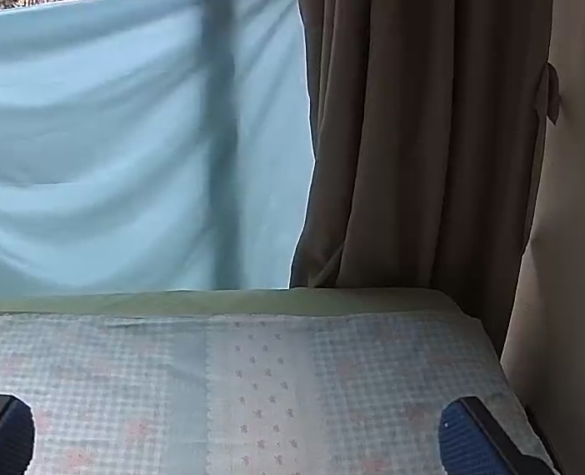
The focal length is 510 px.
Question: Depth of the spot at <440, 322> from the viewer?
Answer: About 96.5cm from the camera.

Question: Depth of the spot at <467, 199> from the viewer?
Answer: About 103.1cm from the camera.

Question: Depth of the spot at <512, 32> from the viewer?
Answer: About 85.3cm from the camera.

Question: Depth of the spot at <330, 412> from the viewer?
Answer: About 77.1cm from the camera.

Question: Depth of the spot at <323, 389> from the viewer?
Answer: About 81.1cm from the camera.

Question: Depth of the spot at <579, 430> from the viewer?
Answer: About 80.2cm from the camera.

